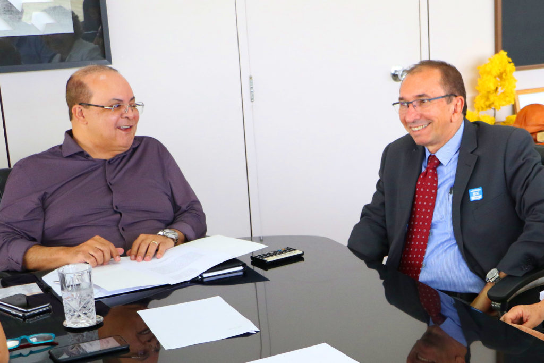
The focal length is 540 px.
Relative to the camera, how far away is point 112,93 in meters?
2.19

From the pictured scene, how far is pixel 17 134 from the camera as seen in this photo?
2738mm

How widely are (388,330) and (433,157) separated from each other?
1.03 meters

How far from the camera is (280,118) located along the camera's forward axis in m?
3.26

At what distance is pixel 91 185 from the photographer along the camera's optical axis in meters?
2.17

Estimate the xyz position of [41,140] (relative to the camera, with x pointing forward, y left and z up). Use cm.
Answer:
(278, 118, 21)

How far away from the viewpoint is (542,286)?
5.71 ft

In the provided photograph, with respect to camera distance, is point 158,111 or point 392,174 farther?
point 158,111

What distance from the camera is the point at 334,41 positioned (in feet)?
10.8

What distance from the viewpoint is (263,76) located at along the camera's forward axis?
3.19 meters

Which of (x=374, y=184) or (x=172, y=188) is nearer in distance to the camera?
(x=172, y=188)

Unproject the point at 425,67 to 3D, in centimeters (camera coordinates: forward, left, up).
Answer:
(200, -57, 42)

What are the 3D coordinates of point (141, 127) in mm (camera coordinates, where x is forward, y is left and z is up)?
(2975, 716, 298)

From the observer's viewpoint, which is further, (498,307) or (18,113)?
(18,113)

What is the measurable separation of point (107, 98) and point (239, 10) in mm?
1212

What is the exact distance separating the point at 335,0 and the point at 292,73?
0.52 m

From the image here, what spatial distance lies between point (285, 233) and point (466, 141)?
1.63 metres

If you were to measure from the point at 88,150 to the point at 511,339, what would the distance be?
179cm

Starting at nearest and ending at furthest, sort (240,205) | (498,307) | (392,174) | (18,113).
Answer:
(498,307), (392,174), (18,113), (240,205)

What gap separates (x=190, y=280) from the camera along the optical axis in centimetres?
152

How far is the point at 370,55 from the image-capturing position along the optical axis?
3379mm

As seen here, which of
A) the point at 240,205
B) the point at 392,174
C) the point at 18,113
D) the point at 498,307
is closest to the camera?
the point at 498,307

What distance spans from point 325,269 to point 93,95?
1236 mm
